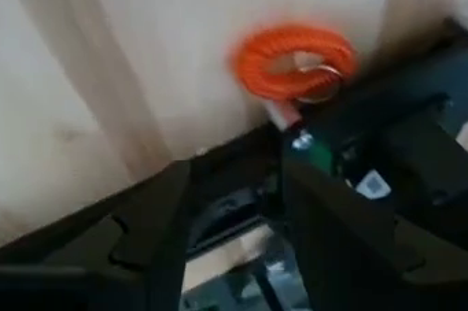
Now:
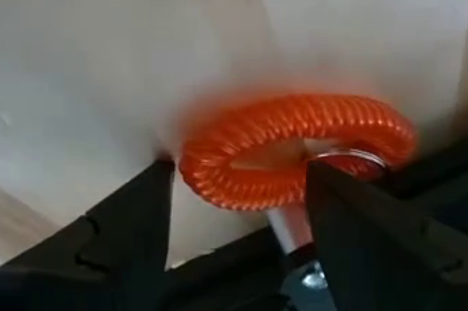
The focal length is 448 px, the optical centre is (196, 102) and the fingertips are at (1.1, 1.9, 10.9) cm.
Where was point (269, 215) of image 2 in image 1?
[269, 110]
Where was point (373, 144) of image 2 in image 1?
[335, 62]
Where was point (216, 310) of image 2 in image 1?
[234, 175]
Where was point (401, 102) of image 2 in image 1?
[349, 37]
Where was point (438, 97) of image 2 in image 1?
[368, 36]
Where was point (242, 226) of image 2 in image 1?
[247, 125]
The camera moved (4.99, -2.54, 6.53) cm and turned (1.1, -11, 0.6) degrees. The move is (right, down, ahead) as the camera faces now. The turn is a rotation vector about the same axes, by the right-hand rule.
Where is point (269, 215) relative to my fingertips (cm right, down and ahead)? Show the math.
Same point in image 1: (269, 110)
Lens distortion: small
Without the rotation = (269, 110) rotated by (-1.1, 11, -0.6) degrees = (362, 118)
Parallax in y = 118 - 215 = -97 px
Pixels from centre = 118 - 102 = 16 px
Depth = (focal length · move down - pixels from centre · move ahead) / parallax = (448 · (-2.54) - 16 · 6.53) / (-97) = (-1137.92 - 104.48) / (-97) = -1242.4 / (-97) = 12.8 cm
Right of the camera = (x - centre x) · depth / focal length = (269 - 196) · 12.8 / 448 = 2.1 cm
Down from the camera = (y - centre y) · depth / focal length = (215 - 102) · 12.8 / 448 = 3.2 cm
Offset = (right, down, depth) - fingertips = (2.1, 3.2, 12.8) - (1.1, 1.9, 10.9) = (1.0, 1.3, 1.9) cm
Is that point where the fingertips would close? no
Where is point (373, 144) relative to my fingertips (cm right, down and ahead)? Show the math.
Same point in image 1: (335, 62)
Lens distortion: small
Without the rotation = (335, 62) rotated by (-1.1, 11, -0.6) degrees = (436, 66)
Parallax in y = 66 - 144 = -78 px
Pixels from centre = 66 - 102 = -36 px
Depth = (focal length · move down - pixels from centre · move ahead) / parallax = (448 · (-2.54) - (-36) · 6.53) / (-78) = (-1137.92 - (-235.08)) / (-78) = -902.84 / (-78) = 11.6 cm
Right of the camera = (x - centre x) · depth / focal length = (373 - 196) · 11.6 / 448 = 4.6 cm
Down from the camera = (y - centre y) · depth / focal length = (144 - 102) · 11.6 / 448 = 1.1 cm
Offset = (right, down, depth) - fingertips = (4.6, 1.1, 11.6) - (1.1, 1.9, 10.9) = (3.5, -0.8, 0.7) cm
Is that point where the fingertips would close? maybe
